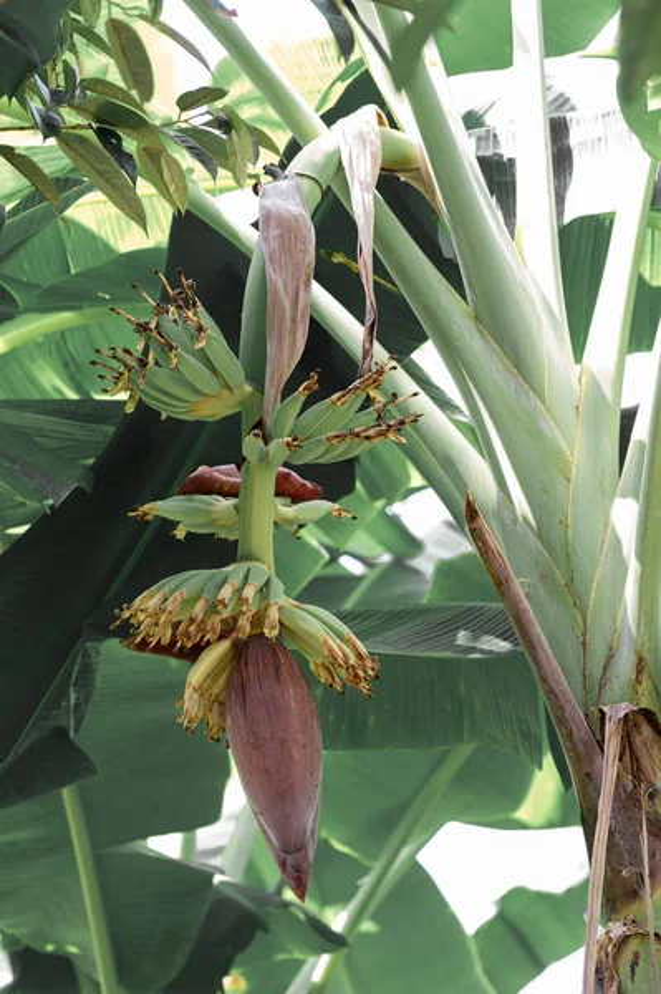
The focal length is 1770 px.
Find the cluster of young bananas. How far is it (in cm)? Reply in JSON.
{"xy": [227, 625], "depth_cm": 148.9}
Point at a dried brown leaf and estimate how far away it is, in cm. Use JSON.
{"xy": [365, 206], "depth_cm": 158.7}
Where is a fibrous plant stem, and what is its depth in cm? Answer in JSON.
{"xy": [539, 660], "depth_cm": 159.5}
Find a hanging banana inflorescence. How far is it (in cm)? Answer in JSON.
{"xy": [247, 509], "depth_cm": 151.1}
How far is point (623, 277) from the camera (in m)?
1.944
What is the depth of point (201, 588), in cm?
150.4
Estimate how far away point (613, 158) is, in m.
2.245
